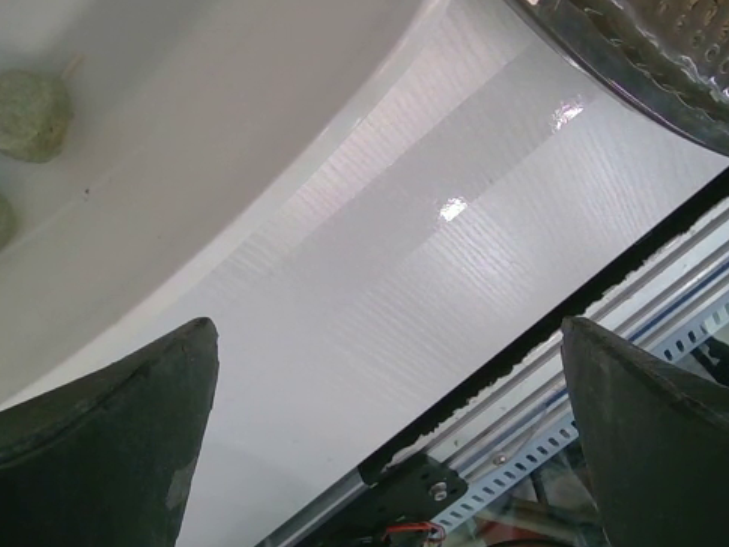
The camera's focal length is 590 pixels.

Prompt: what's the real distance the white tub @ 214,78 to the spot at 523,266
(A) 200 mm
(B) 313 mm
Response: A

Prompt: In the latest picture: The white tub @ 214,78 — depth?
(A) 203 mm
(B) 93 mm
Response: A

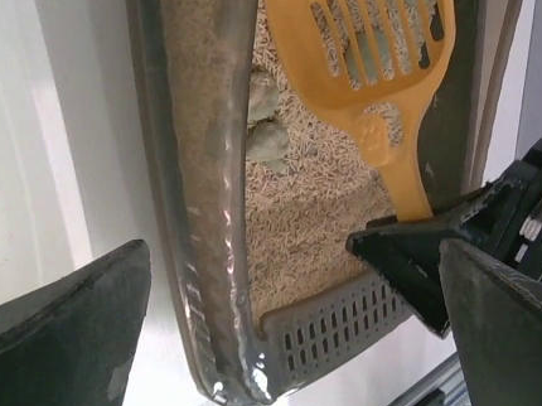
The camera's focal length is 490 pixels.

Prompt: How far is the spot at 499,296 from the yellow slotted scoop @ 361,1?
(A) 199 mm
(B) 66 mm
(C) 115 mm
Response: A

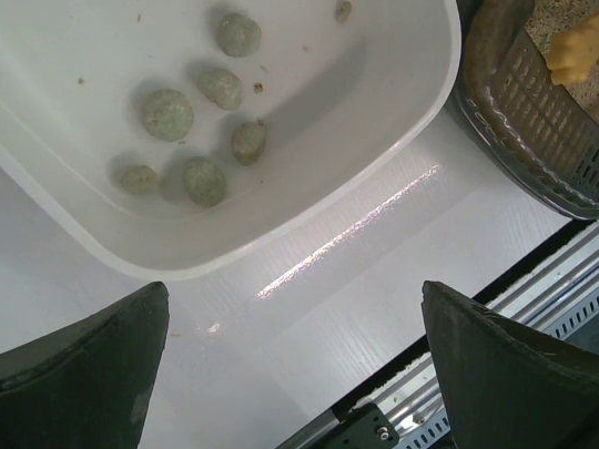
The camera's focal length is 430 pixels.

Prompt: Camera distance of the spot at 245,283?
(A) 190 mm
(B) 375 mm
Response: B

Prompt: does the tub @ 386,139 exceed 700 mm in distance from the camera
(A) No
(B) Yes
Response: A

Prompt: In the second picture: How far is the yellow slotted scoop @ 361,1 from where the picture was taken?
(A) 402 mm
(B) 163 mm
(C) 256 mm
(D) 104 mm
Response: C

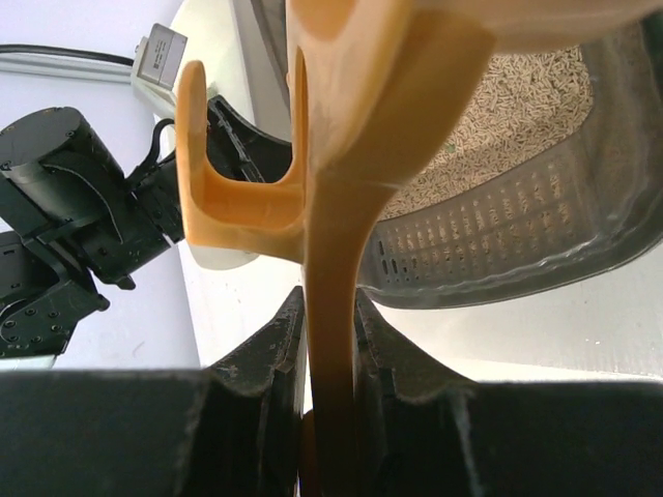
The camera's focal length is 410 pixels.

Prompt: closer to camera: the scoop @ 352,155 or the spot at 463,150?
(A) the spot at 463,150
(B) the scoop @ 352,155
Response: B

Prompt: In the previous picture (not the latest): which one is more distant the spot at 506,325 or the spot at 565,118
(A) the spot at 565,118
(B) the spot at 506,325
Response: A

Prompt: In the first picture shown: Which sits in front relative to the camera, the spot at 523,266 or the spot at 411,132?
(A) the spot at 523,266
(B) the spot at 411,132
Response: B

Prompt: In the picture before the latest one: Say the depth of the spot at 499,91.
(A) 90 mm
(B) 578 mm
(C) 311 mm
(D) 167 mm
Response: C

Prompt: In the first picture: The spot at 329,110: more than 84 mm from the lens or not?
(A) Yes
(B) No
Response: A

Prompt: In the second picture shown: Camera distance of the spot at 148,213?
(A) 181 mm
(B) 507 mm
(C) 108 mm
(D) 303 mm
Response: D

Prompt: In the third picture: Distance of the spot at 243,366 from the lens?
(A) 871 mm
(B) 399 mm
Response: B

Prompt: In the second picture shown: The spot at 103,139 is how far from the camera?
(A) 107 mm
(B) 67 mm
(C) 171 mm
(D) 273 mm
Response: D

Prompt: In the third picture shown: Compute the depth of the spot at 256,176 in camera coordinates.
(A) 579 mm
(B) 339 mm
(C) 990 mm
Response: B

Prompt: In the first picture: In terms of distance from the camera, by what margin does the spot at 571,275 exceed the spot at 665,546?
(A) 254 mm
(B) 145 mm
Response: A

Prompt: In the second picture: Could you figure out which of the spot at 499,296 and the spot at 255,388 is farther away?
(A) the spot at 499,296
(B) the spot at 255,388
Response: B

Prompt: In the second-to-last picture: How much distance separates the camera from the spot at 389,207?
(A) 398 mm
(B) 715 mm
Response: A

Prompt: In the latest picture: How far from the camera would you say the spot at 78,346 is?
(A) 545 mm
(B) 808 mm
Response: B

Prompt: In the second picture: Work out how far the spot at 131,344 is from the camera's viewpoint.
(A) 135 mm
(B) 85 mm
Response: A

